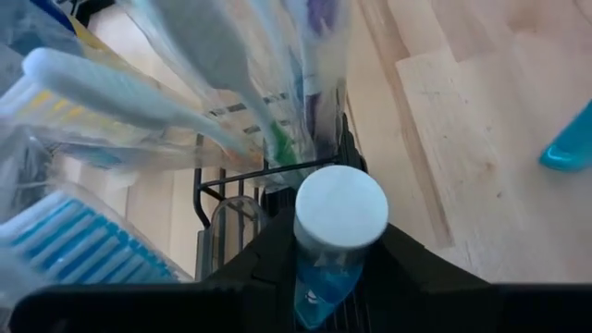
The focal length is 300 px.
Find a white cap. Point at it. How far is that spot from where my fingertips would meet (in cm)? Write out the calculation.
Where the fingertips would meet: at (326, 222), depth ~ 11.0 cm
White cap: at (342, 204), depth ~ 7.4 cm
Forward = object depth - fingertip depth = 7.4 - 11.0 = -3.6 cm
Right of the fingertips ~ 0.1 cm
Down from the fingertips ~ -1.0 cm
Total distance = sqrt(forward**2 + right**2 + down**2) = sqrt((-3.6)**2 + 0.1**2 + (-1.0)**2) = 3.7 cm
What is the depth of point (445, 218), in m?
0.215
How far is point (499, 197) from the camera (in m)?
0.210
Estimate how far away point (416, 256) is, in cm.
7.0
